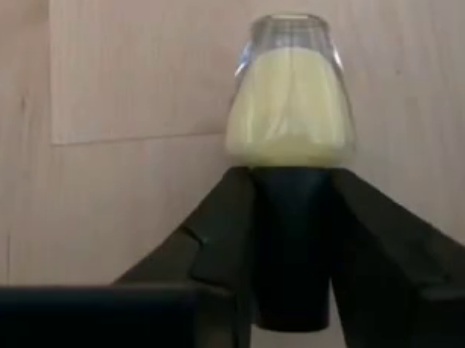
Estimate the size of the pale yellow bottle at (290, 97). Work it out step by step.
Physical size ≈ 2.8 cm
Opposite edges: (289, 165), (292, 13)
Size in the image = √((292 − 289)² + (165 − 13)²) = 152 px
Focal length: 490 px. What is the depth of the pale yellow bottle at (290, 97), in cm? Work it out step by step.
Distance from the camera = focal length × physical size / size in the image = 490 × 2.8 / 152 = 9.0 cm
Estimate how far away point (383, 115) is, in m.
0.089
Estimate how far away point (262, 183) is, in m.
0.086
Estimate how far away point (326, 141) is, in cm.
8.7
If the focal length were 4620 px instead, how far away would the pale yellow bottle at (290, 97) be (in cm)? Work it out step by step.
Distance from the camera = focal length × physical size / size in the image = 4620 × 2.8 / 152 = 85.1 cm
